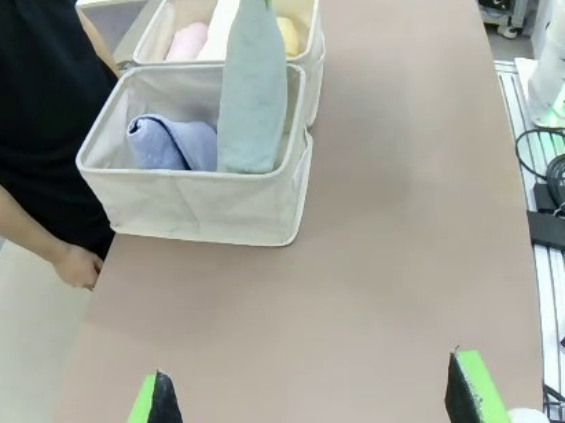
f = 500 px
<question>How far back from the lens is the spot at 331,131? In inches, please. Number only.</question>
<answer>15.6</answer>
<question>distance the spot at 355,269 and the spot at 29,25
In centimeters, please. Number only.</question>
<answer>27.3</answer>
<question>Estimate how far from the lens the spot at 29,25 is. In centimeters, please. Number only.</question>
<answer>29.0</answer>
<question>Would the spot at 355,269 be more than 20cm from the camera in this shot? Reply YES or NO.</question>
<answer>YES</answer>
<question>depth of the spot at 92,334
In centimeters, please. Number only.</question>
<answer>30.6</answer>
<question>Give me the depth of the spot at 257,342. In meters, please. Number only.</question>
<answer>0.296</answer>
